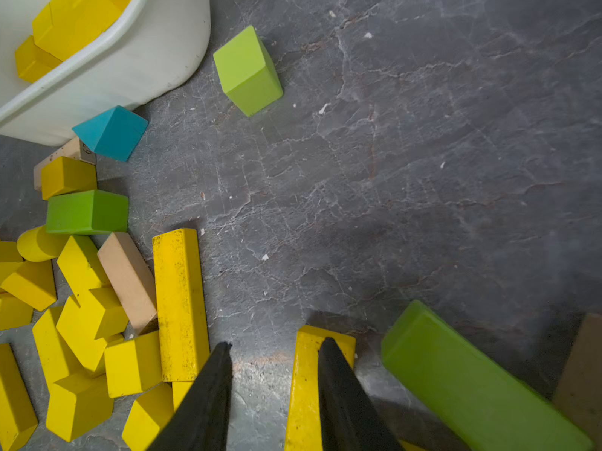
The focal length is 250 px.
Operator: If the arm is centered on the small yellow block @ <8, 398> and needs to be centered on the small yellow cube @ <133, 368>, does it move left or right in the camera view?
Robot: right
Operator: Would shifting the gripper slightly leftward, as seen by the camera, bring it nearer to the small yellow cube @ <133, 368>?
Robot: yes
Operator: Should the gripper head left in the camera's view if it wants to get sideways closer to the small yellow block @ <8, 398>?
Robot: yes
Operator: Sweeping right in the camera image, does the gripper travel toward or away from the yellow cylinder @ <40, 246>?
Robot: away from
Operator: Would rotating the camera to the left push the yellow cylinder @ <40, 246> further from the centre of view?
Robot: no
